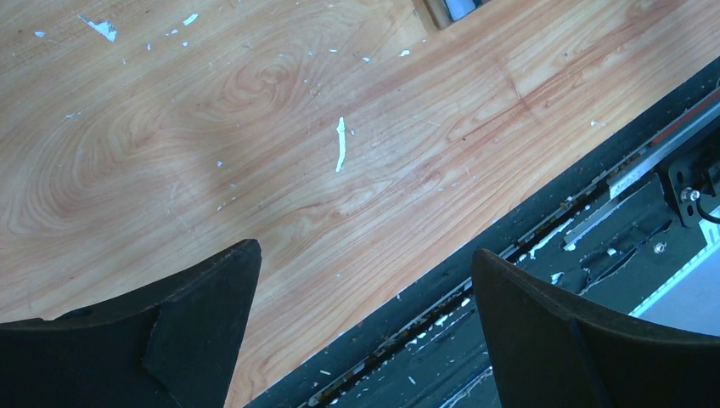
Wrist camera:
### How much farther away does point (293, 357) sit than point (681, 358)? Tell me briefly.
It's 196 mm farther away.

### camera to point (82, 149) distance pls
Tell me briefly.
192 mm or so.

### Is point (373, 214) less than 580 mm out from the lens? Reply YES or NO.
YES.

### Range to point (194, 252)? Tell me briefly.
I'd say 217 mm.

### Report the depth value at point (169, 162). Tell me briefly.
205 mm.

